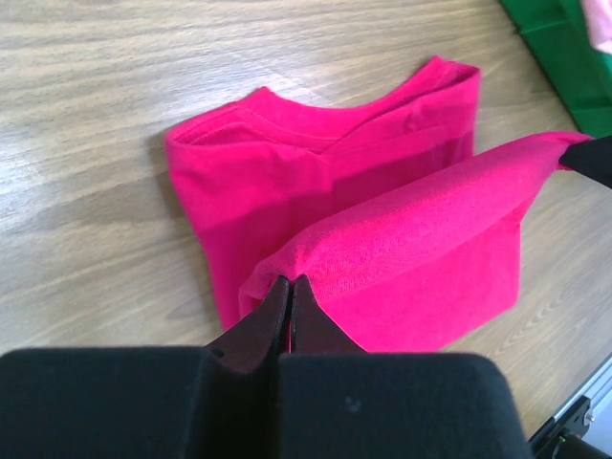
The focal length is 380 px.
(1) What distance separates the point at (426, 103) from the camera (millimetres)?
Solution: About 276 millimetres from the camera.
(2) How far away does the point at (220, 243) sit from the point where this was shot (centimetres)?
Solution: Depth: 21.7 centimetres.
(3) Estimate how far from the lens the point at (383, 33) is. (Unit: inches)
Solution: I'd estimate 10.3 inches.
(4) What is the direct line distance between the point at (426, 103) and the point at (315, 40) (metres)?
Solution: I get 0.096 metres.
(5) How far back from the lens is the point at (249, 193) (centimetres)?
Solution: Approximately 22.1 centimetres.
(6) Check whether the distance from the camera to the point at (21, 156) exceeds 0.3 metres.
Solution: No
